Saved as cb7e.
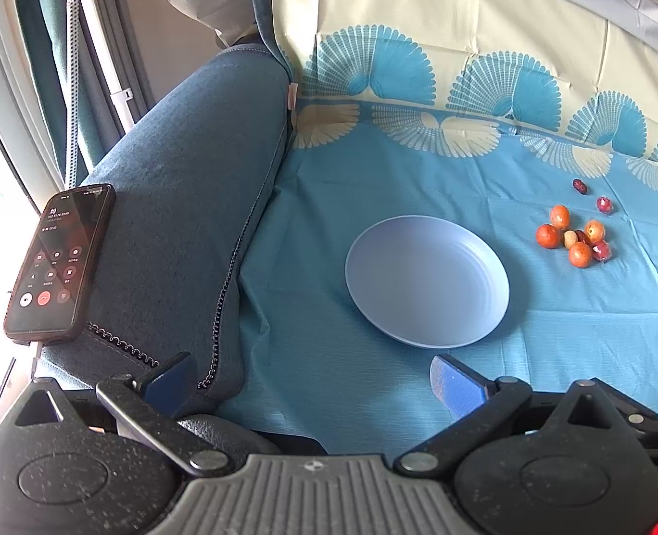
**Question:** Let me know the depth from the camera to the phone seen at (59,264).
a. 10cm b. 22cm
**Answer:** b. 22cm

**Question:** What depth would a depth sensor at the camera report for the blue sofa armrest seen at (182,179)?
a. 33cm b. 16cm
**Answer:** a. 33cm

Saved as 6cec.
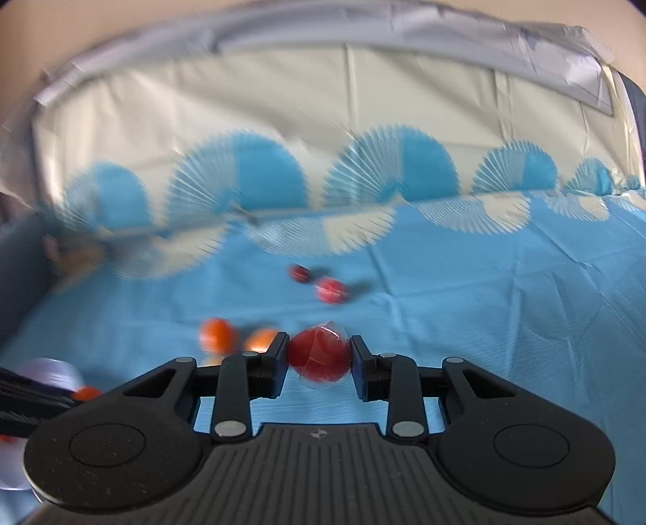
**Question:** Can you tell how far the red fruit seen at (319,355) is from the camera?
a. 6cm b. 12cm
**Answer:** b. 12cm

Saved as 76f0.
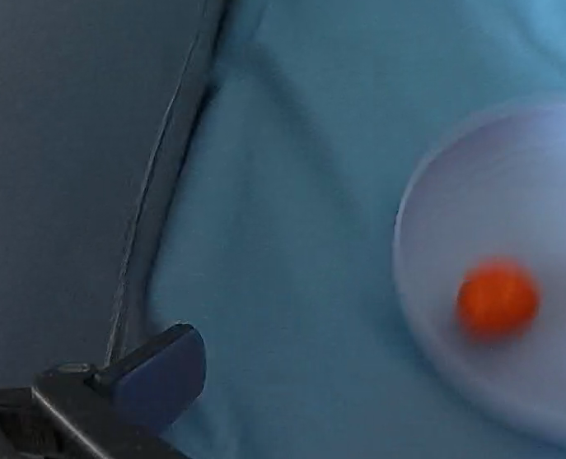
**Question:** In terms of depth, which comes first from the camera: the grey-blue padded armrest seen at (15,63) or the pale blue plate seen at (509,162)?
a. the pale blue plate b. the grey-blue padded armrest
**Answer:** b. the grey-blue padded armrest

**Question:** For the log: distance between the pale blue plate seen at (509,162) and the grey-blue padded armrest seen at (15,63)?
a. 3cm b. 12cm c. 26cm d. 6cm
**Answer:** c. 26cm

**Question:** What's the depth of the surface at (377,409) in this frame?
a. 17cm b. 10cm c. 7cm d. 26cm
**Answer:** d. 26cm

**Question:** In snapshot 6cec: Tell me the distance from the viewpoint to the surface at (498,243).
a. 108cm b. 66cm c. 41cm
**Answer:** c. 41cm

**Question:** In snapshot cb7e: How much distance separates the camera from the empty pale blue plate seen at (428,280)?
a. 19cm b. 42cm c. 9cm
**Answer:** b. 42cm

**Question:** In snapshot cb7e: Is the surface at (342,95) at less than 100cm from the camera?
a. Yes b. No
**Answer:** a. Yes

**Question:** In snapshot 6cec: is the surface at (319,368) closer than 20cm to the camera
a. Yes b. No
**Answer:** a. Yes

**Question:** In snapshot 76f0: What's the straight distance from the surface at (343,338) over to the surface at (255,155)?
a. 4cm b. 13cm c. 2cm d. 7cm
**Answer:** b. 13cm

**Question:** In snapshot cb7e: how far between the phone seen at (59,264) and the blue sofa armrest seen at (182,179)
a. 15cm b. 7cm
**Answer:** a. 15cm

